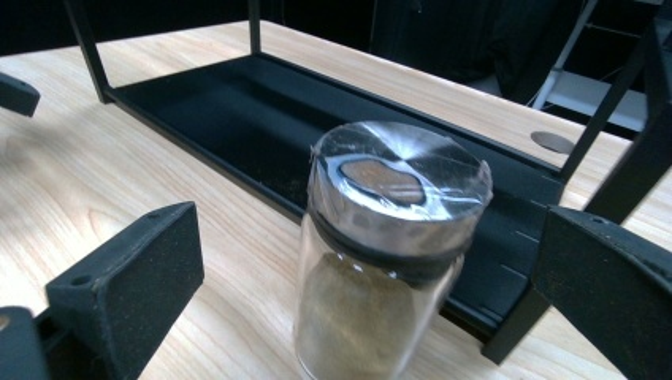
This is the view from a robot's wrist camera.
The spot at (114,105) appears at a camera distance of 8.5 inches.
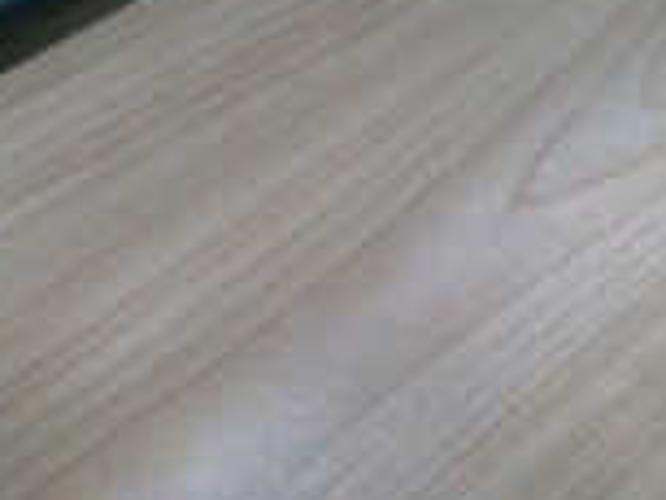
The spot at (637,171) appears at a camera distance of 7.1 inches.
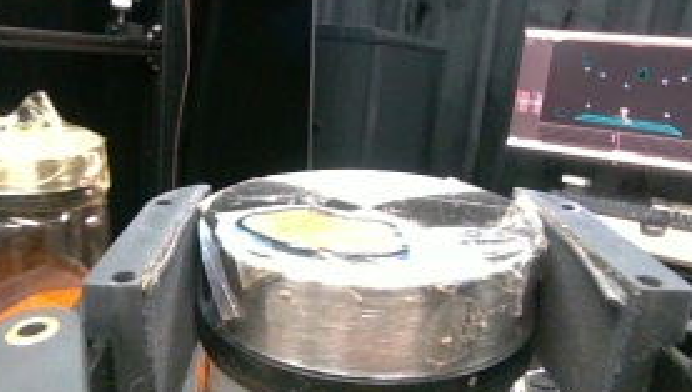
The spot at (66,23) appears at a camera distance of 45.2 inches.
